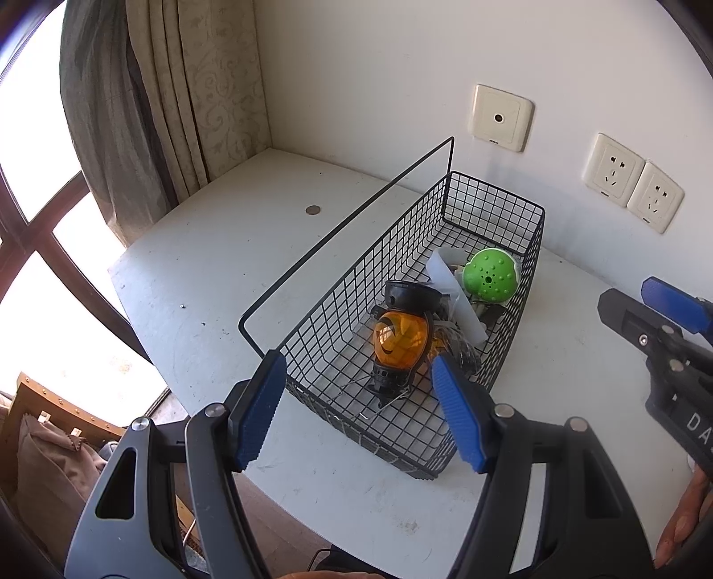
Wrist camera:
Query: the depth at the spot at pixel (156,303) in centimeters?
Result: 33.2
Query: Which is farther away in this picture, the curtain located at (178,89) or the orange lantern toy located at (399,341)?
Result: curtain
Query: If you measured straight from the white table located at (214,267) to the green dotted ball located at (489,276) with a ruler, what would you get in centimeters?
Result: 37.3
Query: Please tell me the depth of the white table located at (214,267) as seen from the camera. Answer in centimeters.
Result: 36.9
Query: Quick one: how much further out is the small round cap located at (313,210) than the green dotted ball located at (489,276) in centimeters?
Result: 15.4
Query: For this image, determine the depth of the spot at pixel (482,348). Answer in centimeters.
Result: 28.5
